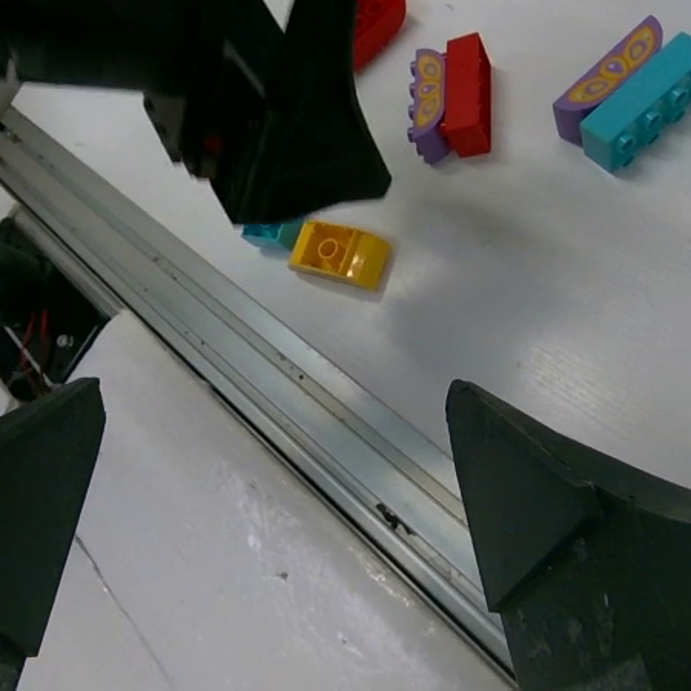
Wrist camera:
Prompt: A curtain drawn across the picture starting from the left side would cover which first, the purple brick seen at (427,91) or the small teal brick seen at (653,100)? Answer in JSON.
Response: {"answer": "the purple brick"}

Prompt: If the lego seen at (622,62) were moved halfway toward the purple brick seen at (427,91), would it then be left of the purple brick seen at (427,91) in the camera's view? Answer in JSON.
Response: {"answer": "no"}

